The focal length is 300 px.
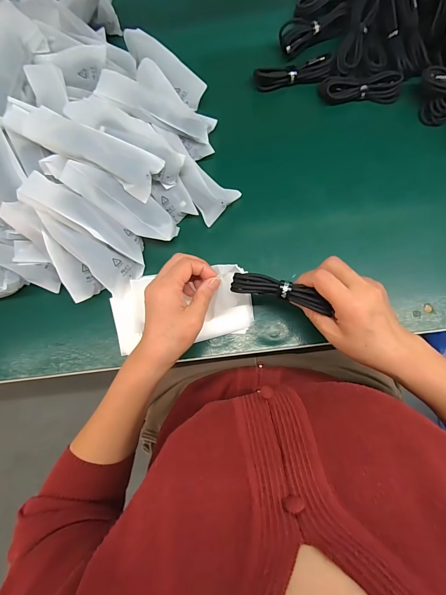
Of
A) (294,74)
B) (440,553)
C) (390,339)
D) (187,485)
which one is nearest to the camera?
(440,553)

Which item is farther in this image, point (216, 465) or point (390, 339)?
point (390, 339)

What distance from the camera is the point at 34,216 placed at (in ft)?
1.218

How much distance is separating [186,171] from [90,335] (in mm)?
255

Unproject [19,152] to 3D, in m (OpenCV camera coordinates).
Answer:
(-0.255, -0.182, 0.380)

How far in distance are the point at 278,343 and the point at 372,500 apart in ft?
0.707

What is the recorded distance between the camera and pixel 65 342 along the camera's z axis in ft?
1.339

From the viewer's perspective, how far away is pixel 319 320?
0.315m

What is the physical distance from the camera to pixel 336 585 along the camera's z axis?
0.153 m

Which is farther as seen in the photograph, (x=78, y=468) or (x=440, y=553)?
(x=78, y=468)

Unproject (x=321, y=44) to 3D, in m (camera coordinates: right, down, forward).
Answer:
(0.143, -0.367, 0.439)

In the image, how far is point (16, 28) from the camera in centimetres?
37.7

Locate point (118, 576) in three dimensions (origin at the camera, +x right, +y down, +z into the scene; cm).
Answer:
(-6.3, 16.8, 18.2)

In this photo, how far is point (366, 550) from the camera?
160 millimetres

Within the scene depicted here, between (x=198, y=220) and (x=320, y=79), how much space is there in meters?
0.273

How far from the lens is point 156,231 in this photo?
0.388 m

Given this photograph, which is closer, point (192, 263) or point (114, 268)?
point (192, 263)

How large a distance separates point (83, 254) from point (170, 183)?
0.479 ft

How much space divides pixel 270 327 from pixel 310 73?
1.221 ft

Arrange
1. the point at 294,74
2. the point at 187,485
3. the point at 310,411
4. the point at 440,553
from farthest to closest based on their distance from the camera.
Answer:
the point at 294,74, the point at 310,411, the point at 187,485, the point at 440,553

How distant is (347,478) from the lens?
0.197m

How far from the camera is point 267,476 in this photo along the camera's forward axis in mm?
204

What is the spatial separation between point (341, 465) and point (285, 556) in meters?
0.066
